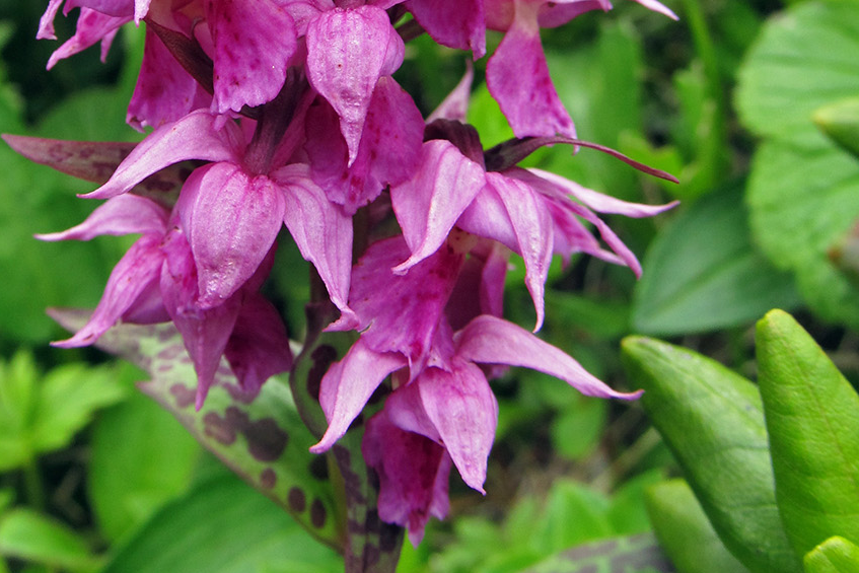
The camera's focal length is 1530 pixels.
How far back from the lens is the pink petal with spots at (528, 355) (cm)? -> 12.9cm, roughly.
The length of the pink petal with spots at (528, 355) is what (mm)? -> About 16mm.
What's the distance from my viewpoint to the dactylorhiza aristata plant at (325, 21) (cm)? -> Estimated at 12.1cm.
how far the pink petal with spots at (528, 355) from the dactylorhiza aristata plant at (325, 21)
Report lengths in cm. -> Estimated: 3.3cm.
